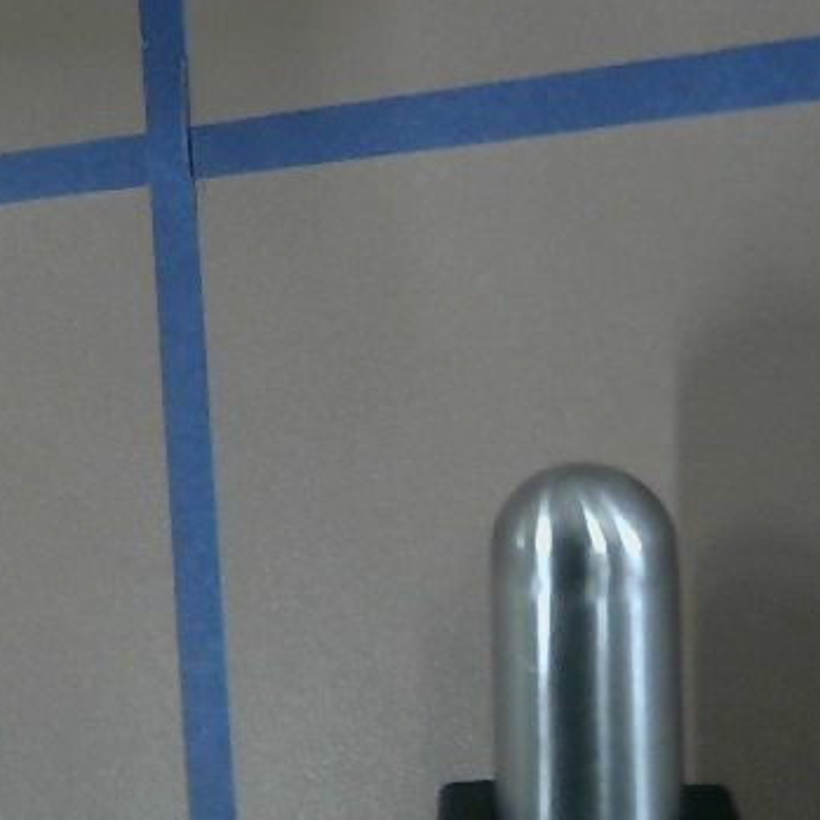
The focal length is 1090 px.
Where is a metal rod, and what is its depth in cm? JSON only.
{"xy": [586, 543], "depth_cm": 13.2}
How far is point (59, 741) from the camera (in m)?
0.209
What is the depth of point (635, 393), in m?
0.173
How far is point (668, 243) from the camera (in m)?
0.171
